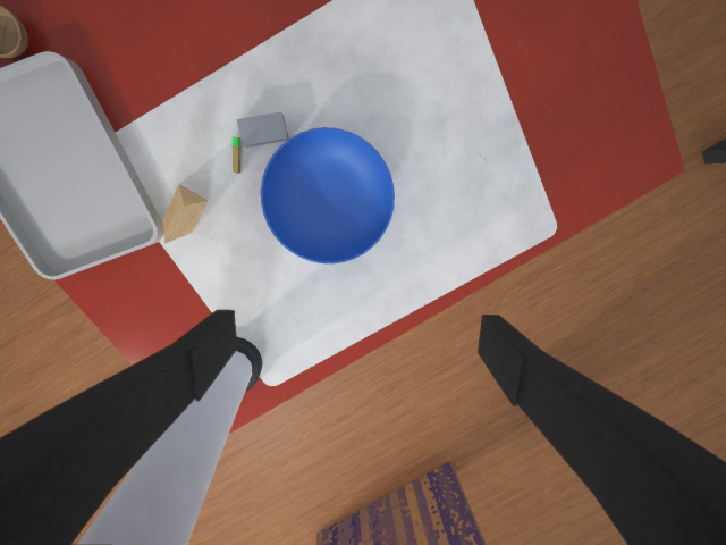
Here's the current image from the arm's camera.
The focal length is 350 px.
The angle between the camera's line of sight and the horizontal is 74°.
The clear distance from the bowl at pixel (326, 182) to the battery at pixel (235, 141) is 5 cm.
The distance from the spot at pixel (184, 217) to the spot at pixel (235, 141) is 12 cm.
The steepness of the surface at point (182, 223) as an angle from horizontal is 90°.
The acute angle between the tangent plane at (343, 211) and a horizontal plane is 0°.
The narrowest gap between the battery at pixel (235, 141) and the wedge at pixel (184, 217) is 5 cm.
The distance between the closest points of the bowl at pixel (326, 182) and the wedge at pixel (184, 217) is 8 cm.
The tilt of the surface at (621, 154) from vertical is 90°.
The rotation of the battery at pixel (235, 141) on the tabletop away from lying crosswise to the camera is 86°.
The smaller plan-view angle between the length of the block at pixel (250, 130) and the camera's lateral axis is 10°.
